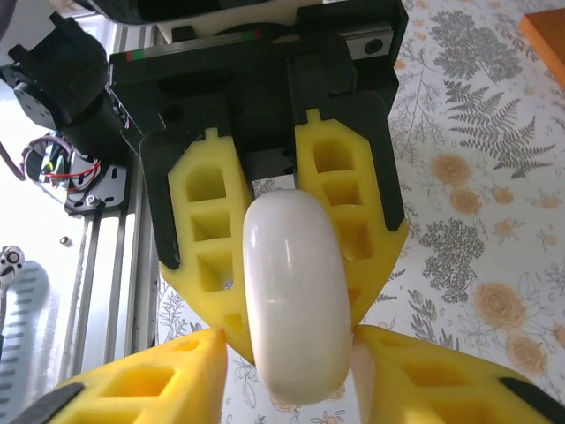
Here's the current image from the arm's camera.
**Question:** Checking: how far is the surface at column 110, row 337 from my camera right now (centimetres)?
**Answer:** 31.7 centimetres

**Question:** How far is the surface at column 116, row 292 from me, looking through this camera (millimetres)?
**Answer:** 338 millimetres

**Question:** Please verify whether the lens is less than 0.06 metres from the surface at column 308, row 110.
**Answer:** Nope

